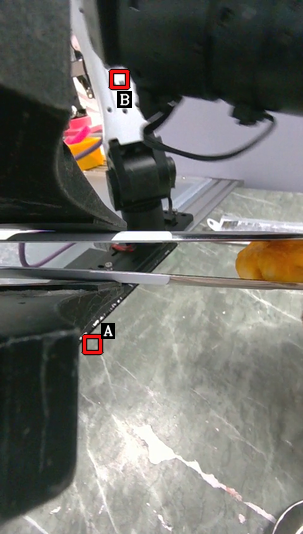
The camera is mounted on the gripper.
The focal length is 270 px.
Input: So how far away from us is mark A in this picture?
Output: 29 centimeters
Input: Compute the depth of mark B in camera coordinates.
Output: 31 centimeters
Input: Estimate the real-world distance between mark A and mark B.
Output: 30 centimeters
